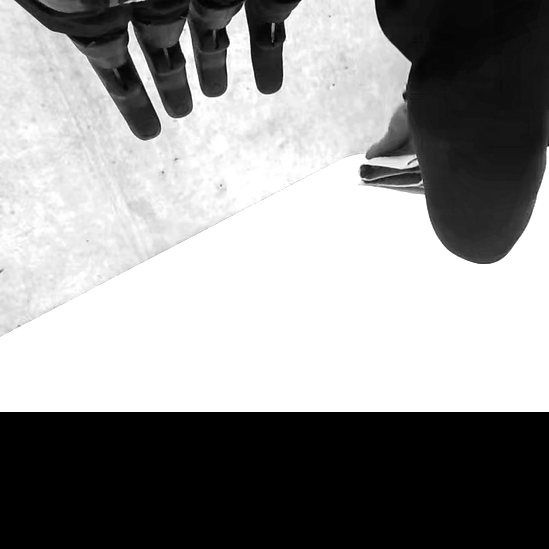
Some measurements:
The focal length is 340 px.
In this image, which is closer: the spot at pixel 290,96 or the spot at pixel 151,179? the spot at pixel 151,179
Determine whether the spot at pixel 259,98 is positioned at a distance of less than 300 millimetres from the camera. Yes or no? no
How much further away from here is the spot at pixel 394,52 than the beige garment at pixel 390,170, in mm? 448 millimetres
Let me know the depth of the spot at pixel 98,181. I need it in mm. 616 millimetres
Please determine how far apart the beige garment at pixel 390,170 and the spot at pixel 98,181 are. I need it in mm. 548 millimetres
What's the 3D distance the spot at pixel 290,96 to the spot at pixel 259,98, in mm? 101 millimetres
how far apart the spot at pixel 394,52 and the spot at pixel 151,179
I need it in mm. 885 millimetres
